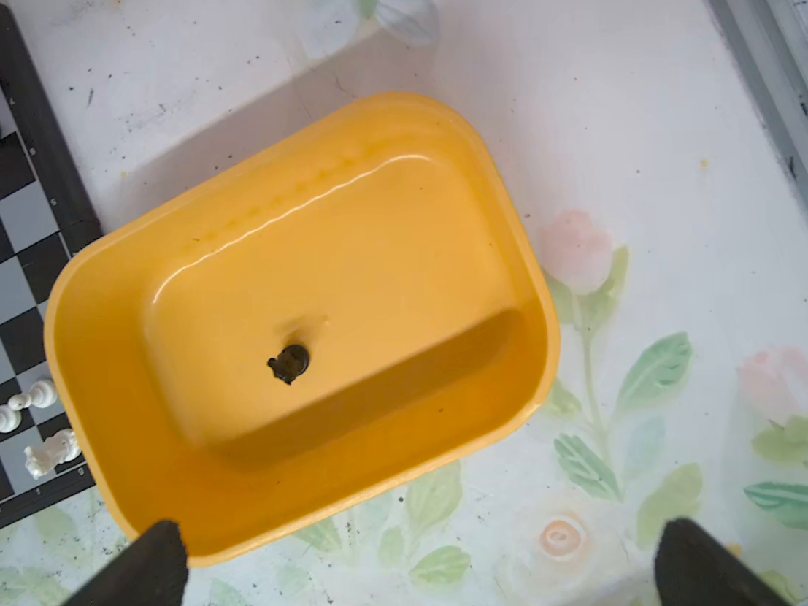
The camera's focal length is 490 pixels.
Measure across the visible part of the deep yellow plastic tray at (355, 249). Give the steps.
True size ≈ 16.3 cm
Opposite edges: (227, 171), (372, 496)
Size in the image = sqrt((372 - 227)^2 + (496 - 171)^2) = 356 px
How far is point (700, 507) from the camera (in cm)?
28.6
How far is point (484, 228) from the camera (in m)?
0.286
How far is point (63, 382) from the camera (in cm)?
25.1
